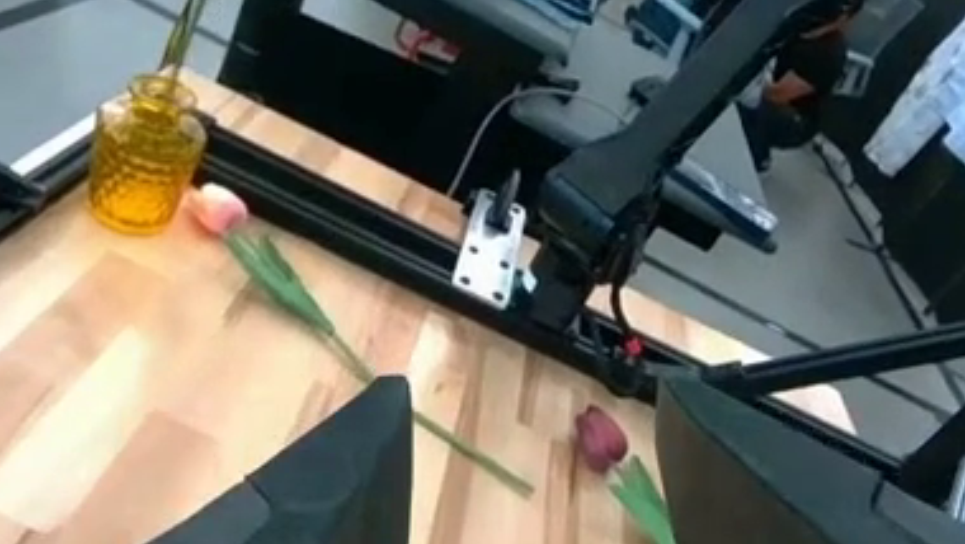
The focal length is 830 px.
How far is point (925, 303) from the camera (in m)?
4.104
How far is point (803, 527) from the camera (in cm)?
6.9
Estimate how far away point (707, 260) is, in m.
3.326
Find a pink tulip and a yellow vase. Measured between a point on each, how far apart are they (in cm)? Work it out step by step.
Pink tulip: at (217, 207), depth ≈ 60.9 cm
Yellow vase: at (148, 133), depth ≈ 54.4 cm
Offset in the image plane ≈ 5.1 cm
Depth offset = 60.9 - 54.4 = 6.5 cm
Straight-line distance = √(offset in the image plane² + depth offset²) = √(5.1² + 6.5²) = 8.3 cm
